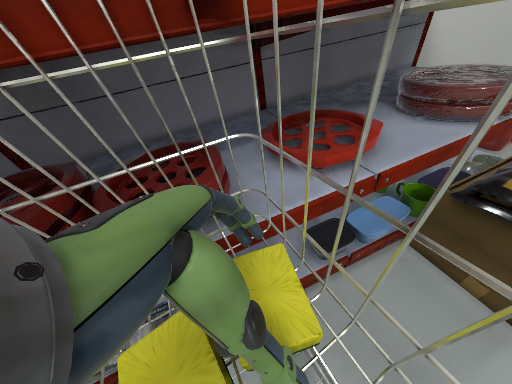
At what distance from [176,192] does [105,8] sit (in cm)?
13.9

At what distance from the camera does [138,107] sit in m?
0.663

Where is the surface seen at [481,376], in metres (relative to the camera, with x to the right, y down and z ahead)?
(0.543, 0.444, 0.446)

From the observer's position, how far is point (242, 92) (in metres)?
0.763

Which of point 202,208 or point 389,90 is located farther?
point 389,90

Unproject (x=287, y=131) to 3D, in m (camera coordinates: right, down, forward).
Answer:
(0.106, -0.203, 0.622)

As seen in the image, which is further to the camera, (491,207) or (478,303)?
(478,303)

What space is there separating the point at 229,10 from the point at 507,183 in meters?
0.695

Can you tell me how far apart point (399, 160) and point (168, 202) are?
498 mm

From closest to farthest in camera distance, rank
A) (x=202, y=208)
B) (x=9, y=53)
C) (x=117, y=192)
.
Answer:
(x=202, y=208)
(x=9, y=53)
(x=117, y=192)

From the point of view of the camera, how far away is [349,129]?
1.724ft

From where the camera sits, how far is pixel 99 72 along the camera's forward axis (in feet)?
1.892

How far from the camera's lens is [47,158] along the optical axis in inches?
25.53

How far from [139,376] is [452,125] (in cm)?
77.6

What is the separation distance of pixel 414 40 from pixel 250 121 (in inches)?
37.64

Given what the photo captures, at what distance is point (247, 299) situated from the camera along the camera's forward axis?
89 millimetres

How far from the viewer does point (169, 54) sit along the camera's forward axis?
14.7 centimetres

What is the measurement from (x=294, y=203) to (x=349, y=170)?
0.527ft

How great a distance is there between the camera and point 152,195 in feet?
0.295

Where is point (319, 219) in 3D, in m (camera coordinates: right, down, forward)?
(0.247, 0.107, 0.722)

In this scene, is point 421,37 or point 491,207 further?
point 421,37

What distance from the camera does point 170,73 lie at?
64.2cm

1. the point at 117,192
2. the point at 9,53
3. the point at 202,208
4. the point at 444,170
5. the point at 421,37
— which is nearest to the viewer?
the point at 202,208
